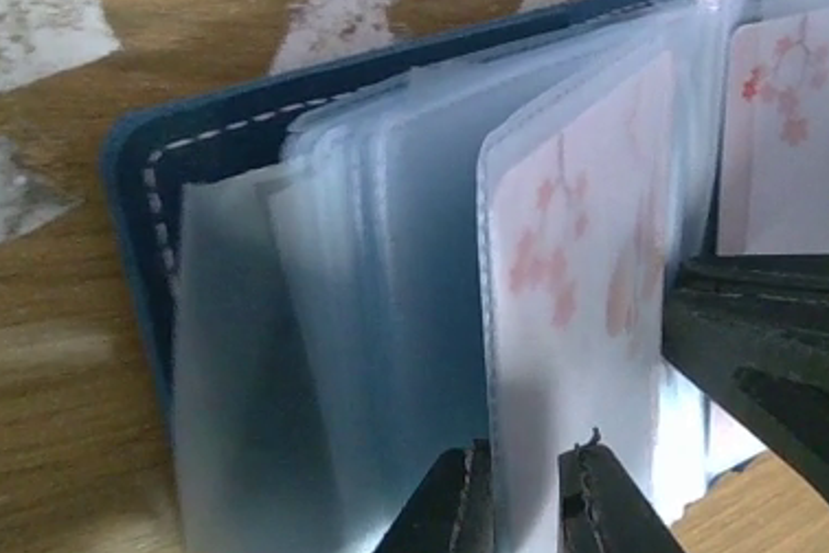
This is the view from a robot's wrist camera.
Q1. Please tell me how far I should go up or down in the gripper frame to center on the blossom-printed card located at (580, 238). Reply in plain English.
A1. Go 0.9 inches up.

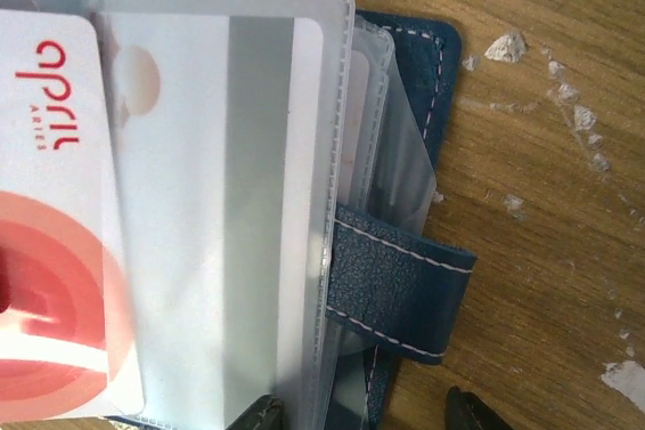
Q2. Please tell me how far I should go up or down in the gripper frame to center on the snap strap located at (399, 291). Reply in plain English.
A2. Go 1.3 inches up.

